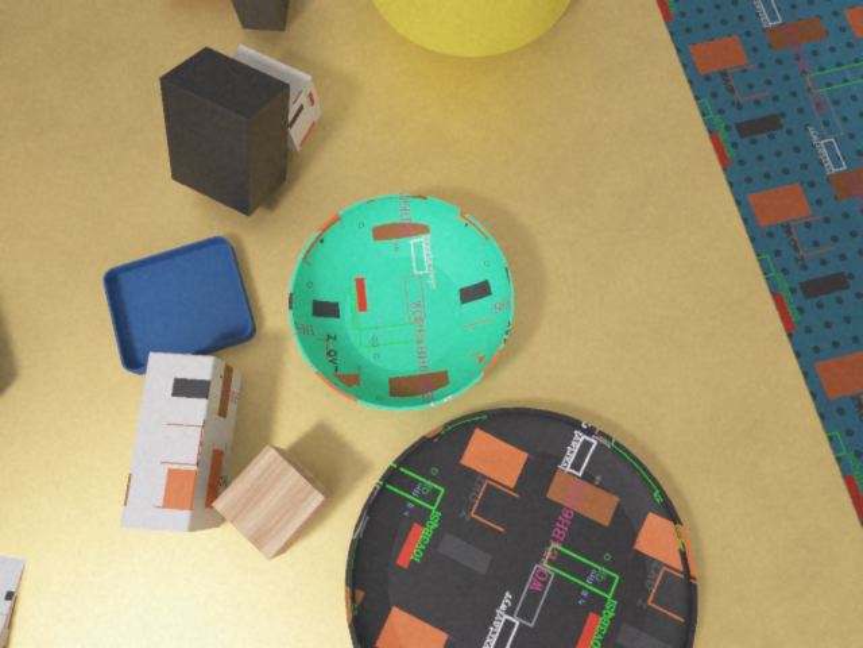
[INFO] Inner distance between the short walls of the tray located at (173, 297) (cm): 8 centimeters
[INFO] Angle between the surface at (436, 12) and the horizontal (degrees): 87 deg
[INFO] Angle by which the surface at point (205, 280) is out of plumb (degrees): 90 deg
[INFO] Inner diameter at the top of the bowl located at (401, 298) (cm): 12 centimeters
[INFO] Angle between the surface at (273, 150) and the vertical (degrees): 0 deg
